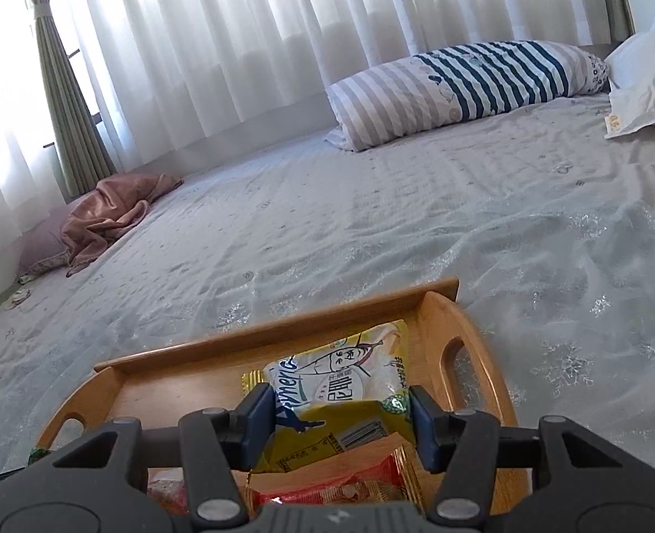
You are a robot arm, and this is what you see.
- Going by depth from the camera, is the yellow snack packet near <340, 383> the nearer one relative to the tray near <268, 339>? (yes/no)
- Yes.
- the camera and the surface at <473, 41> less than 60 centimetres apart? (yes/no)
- No.
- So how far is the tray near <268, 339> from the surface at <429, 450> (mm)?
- ~276 millimetres.
